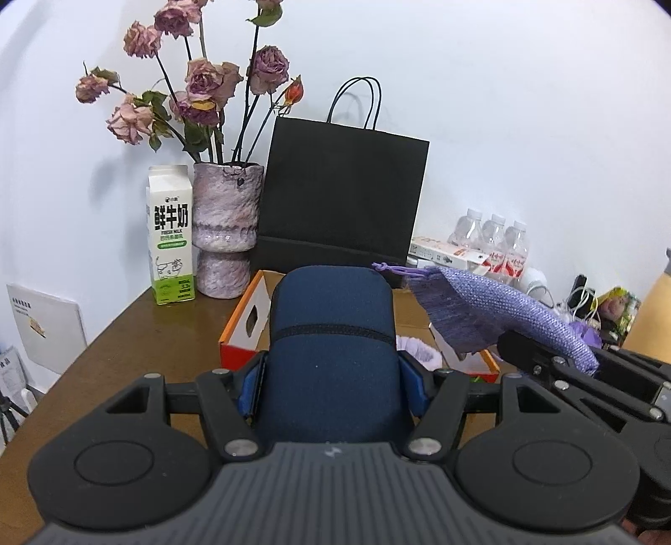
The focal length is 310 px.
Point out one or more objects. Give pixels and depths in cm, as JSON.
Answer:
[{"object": "dark blue zip case", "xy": [334, 348], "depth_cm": 12.9}, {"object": "red-and-orange cardboard box", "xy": [248, 319], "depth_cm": 40.9}, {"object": "milk carton", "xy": [170, 235], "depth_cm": 45.7}, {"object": "brown table", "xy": [126, 336], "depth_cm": 38.6}, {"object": "pouch", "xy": [495, 310], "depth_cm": 16.0}, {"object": "black paper bag", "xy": [344, 197], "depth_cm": 49.0}]

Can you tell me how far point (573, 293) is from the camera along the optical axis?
66.2cm

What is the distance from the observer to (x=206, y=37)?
0.458m

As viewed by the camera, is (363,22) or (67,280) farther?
(67,280)

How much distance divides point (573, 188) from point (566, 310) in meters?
0.306

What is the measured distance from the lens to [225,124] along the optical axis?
0.537 m

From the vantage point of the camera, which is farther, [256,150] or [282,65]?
[256,150]

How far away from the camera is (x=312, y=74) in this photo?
505mm

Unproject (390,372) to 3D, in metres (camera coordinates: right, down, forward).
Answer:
(0.023, 0.039, 0.125)

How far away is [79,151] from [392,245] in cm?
75.8

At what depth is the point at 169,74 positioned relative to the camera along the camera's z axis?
18.96 inches

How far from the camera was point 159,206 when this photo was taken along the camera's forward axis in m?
0.427

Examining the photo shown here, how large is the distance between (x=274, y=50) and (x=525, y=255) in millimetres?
626

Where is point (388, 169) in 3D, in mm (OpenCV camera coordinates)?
(86, -174, 470)

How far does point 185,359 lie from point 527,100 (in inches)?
32.16

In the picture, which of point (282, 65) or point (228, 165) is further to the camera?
point (228, 165)

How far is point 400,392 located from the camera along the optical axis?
121 mm

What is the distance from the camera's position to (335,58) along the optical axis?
19.42 inches
